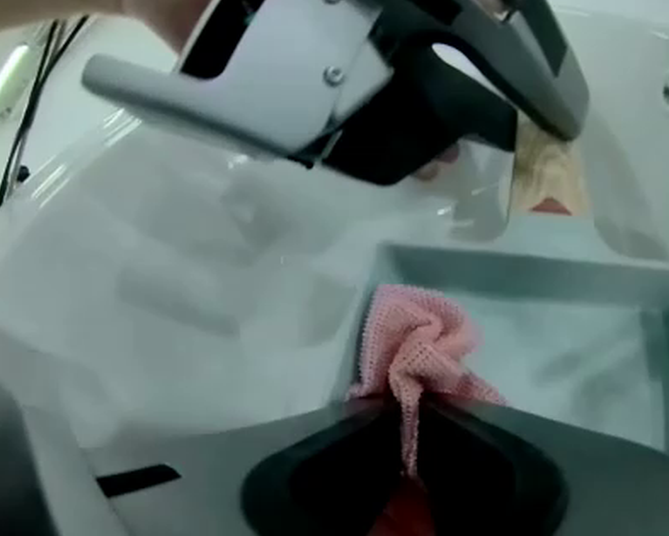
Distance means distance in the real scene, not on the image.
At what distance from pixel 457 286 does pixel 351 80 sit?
10.2 cm

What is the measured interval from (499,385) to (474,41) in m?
0.157

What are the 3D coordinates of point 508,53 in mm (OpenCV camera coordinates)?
(67, -94, 73)

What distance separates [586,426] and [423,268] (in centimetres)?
10.7

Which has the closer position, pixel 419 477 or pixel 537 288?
pixel 419 477

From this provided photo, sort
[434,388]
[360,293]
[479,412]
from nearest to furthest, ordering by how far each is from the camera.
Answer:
1. [479,412]
2. [434,388]
3. [360,293]

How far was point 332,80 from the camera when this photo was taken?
72mm

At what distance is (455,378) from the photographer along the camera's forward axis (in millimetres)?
80

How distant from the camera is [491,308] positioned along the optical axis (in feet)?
0.367

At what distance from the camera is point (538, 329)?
0.314 feet

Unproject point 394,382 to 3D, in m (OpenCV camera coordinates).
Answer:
(0.019, 0.041, 0.085)

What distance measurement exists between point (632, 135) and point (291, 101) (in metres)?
0.180

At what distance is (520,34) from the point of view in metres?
0.062

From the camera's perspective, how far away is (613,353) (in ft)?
0.256

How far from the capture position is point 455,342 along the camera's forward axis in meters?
0.088

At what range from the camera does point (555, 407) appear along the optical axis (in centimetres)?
7.6

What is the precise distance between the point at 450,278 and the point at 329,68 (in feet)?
0.331

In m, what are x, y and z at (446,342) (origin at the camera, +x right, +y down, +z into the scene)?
(0.041, 0.029, 0.088)

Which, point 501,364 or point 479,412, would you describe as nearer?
point 479,412

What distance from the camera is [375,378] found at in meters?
0.090

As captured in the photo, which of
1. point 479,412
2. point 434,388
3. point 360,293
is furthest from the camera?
point 360,293

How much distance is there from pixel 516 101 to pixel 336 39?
0.292 feet
